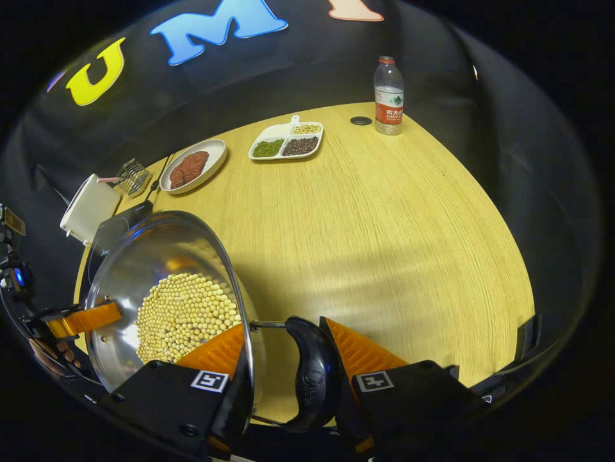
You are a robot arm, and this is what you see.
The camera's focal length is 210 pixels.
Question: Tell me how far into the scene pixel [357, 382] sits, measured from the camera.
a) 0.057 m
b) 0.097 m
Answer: a

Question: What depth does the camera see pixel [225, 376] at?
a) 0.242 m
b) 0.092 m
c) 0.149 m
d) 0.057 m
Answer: d

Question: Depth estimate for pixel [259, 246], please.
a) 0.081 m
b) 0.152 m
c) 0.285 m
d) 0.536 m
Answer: c

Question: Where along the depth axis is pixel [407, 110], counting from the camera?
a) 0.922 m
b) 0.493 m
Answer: b

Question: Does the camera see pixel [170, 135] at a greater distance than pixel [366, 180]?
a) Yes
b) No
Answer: a

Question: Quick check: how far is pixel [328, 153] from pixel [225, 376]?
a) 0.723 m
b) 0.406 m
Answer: b

